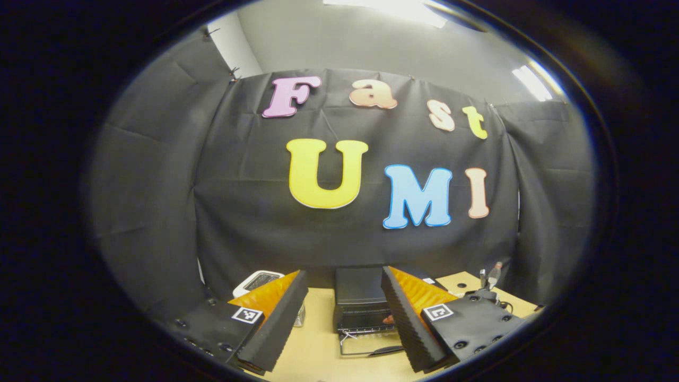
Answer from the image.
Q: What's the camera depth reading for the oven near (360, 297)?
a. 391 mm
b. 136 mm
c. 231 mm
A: a
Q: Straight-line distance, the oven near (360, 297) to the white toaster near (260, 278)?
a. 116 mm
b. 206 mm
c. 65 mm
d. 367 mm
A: d
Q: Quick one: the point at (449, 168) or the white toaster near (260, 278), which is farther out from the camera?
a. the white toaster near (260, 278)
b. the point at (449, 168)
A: b
